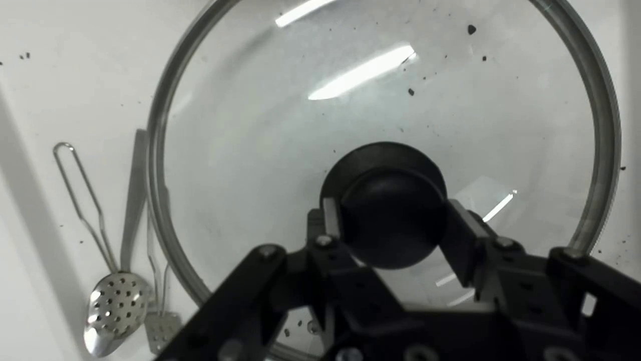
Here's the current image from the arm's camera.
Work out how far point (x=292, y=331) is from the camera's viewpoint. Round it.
Its depth is about 30 cm.
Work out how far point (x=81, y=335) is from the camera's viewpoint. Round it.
Estimated at 30 cm.
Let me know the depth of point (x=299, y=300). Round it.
The depth is 12 cm.
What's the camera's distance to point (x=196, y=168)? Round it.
Point (x=196, y=168) sits about 27 cm away.
